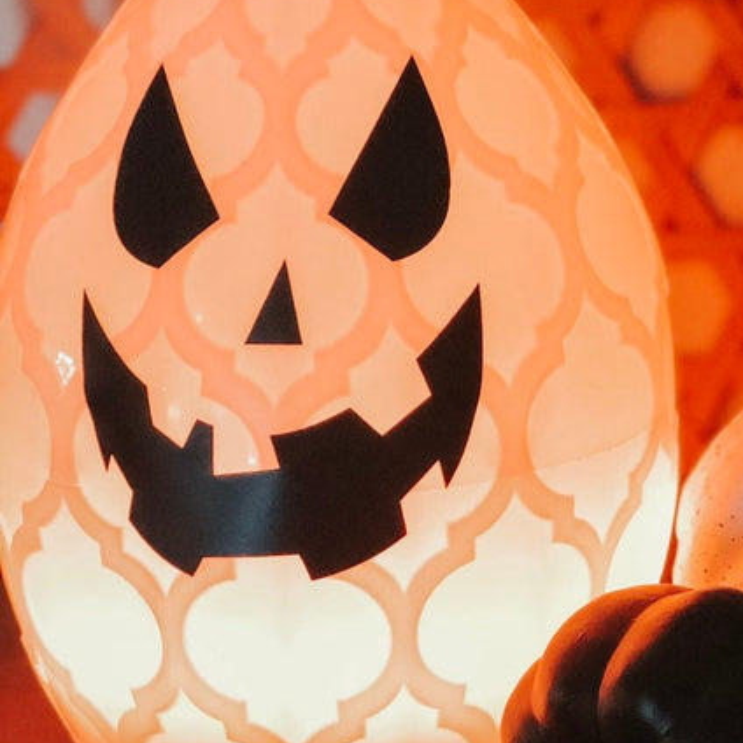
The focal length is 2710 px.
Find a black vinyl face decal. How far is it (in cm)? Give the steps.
Pixel: (328, 454)
Endpoints: (261, 552), (412, 60)
Apparent size = sqrt((412 - 261)**2 + (552 - 60)**2) = 515 px
Actual size ~ 10.1 cm
Depth = focal length * actual size / apparent size = 2710 * 10.1 / 515 = 53.1 cm
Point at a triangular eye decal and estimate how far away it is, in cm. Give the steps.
Pixel: (398, 174)
Endpoints: (382, 254), (414, 62)
Apparent size = sqrt((414 - 382)**2 + (254 - 62)**2) = 195 px
Actual size ~ 3.8 cm
Depth = focal length * actual size / apparent size = 2710 * 3.8 / 195 = 52.8 cm
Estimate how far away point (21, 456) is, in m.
0.550
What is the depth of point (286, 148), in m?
0.531
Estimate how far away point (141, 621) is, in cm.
54.1
